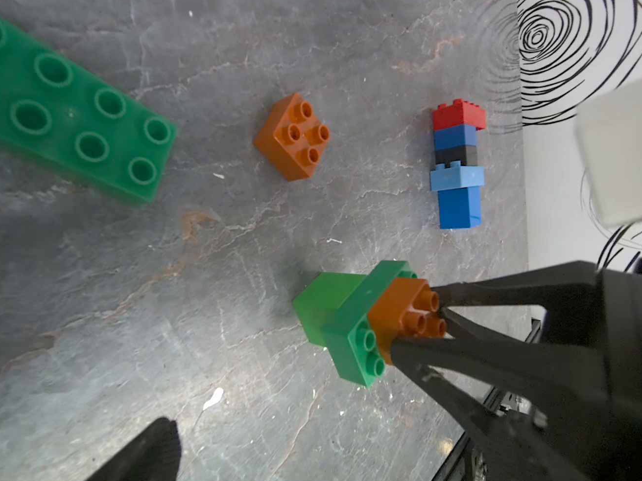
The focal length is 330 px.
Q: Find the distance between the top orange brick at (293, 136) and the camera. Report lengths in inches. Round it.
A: The top orange brick at (293, 136) sits about 7 inches away.
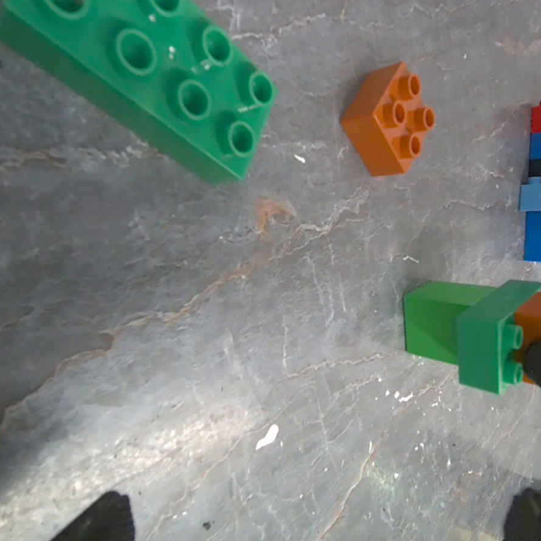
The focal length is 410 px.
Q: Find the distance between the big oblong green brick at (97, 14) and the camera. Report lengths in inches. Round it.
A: The big oblong green brick at (97, 14) sits about 4 inches away.
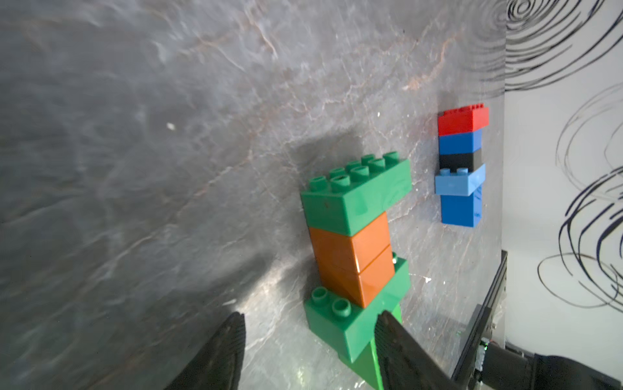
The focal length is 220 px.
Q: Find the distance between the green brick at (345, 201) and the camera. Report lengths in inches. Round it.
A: The green brick at (345, 201) sits about 4 inches away.
